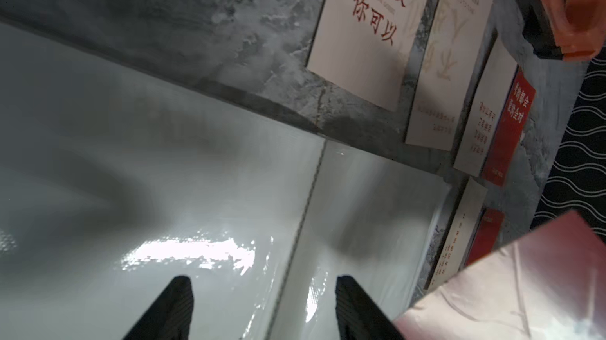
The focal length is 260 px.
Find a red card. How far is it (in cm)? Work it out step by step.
Position in the image: (521, 96)
Opposite edges: (490, 182), (526, 81)
Size in pixels = sqrt((526 - 490)^2 + (182 - 81)^2) = 107 px
Actual size: about 14.3 cm
Distance from the camera = focal length * actual size / size in pixels = 260 * 14.3 / 107 = 34.7 cm
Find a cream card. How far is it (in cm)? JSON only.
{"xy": [456, 36], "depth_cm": 23.8}
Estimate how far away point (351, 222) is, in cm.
17.1
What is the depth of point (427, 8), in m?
0.204
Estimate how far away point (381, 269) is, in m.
0.210
